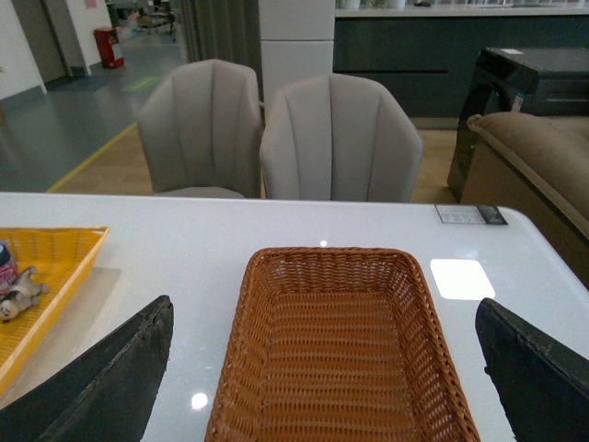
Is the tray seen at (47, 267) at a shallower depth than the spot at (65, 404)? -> no
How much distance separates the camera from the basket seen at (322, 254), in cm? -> 54.9 centimetres
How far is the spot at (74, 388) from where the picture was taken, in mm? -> 65 millimetres
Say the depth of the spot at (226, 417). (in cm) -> 35.3 centimetres
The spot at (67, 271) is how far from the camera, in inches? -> 24.3 inches
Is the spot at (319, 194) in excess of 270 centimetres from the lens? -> no
